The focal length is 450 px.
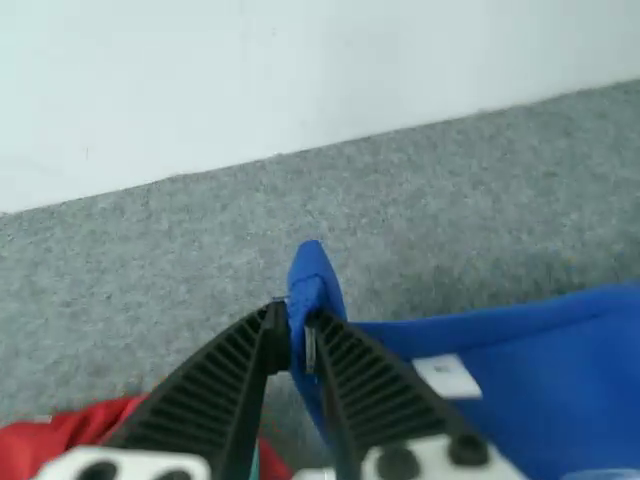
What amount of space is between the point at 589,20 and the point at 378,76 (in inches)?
7.95

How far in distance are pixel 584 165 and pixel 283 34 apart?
0.960ft

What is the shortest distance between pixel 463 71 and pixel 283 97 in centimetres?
17.6

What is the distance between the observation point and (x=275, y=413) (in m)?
0.32

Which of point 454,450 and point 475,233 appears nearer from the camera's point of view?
point 454,450

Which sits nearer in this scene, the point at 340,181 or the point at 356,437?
the point at 356,437

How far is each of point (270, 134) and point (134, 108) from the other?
125mm

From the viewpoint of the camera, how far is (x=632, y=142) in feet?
1.39

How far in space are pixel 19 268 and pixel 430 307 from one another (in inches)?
14.73

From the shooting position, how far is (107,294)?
395 mm

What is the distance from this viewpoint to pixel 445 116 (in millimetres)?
476

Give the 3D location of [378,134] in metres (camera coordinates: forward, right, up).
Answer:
(0.470, 0.063, 0.110)

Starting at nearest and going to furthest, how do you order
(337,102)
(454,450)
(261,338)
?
(454,450), (261,338), (337,102)

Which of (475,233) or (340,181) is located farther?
(340,181)

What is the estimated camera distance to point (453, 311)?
34.7 centimetres

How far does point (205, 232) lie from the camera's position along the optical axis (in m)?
0.42

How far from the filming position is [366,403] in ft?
0.30

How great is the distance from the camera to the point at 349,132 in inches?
18.50

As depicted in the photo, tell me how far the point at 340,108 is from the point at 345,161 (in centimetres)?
5.1

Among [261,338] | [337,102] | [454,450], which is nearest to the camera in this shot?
[454,450]

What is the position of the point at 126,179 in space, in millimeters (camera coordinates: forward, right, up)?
(459, -194, 62)

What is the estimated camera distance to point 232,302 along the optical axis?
37.5 cm

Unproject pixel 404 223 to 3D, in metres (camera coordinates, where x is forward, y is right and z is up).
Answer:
(0.401, 0.077, 0.015)
